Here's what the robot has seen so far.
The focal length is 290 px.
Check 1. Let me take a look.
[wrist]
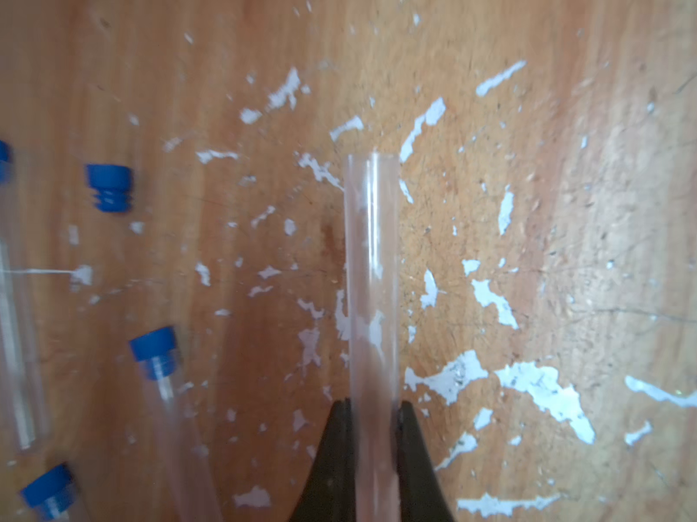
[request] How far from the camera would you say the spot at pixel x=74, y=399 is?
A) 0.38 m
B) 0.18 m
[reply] B
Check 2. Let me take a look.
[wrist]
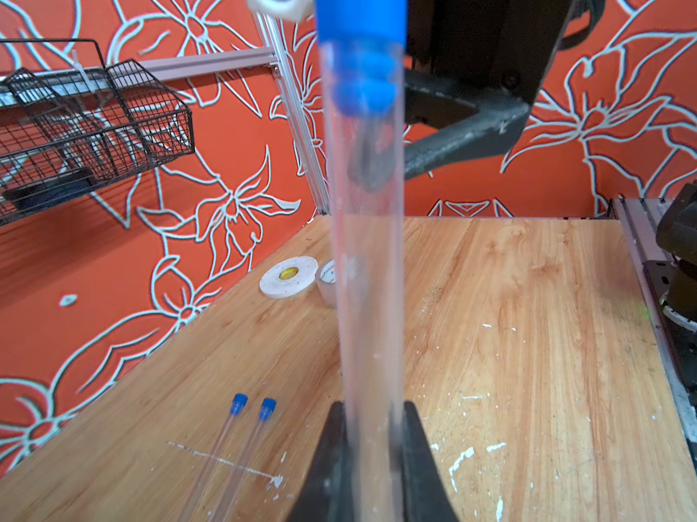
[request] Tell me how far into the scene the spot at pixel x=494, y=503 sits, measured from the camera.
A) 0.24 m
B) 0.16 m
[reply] A
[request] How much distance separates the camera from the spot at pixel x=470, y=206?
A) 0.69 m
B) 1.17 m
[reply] A
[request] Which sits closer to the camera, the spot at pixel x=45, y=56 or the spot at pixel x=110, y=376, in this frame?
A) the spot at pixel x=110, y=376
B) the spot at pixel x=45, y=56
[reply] B
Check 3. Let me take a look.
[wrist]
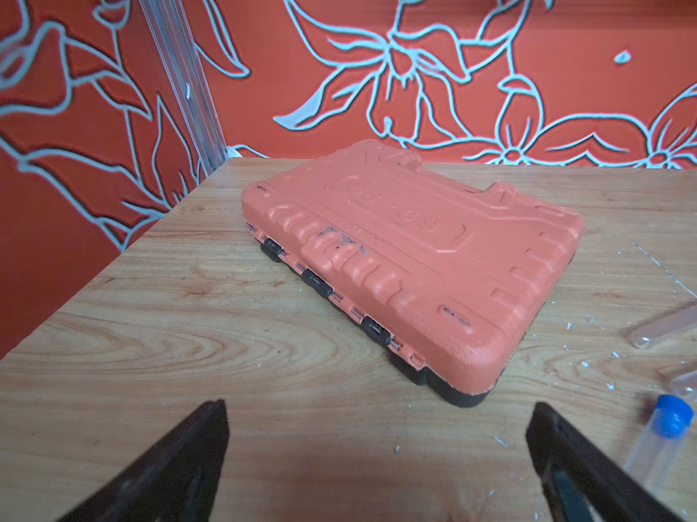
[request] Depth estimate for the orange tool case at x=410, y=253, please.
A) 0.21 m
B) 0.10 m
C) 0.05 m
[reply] A
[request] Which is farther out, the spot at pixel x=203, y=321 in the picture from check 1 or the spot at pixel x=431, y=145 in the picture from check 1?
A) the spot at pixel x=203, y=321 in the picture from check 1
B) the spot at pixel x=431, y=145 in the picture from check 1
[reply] A
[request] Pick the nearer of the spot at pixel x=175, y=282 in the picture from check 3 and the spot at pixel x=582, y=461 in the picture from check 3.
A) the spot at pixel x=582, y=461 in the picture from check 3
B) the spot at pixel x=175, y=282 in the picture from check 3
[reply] A
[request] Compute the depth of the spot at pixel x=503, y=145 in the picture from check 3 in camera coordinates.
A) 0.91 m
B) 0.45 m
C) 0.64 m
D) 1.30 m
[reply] B
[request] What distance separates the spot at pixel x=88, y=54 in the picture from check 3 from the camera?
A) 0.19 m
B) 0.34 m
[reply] B
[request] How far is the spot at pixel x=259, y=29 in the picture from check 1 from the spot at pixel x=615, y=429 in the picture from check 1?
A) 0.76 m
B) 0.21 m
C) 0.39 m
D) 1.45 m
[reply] B
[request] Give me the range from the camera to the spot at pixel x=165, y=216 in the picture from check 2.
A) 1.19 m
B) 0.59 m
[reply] B
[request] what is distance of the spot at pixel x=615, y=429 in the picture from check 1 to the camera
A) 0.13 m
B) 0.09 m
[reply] B
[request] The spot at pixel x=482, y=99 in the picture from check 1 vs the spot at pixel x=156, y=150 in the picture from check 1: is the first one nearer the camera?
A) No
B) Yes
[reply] B
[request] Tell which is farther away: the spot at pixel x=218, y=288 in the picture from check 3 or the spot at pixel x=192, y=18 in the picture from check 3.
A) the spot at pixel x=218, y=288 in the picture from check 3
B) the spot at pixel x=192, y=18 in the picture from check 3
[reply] B
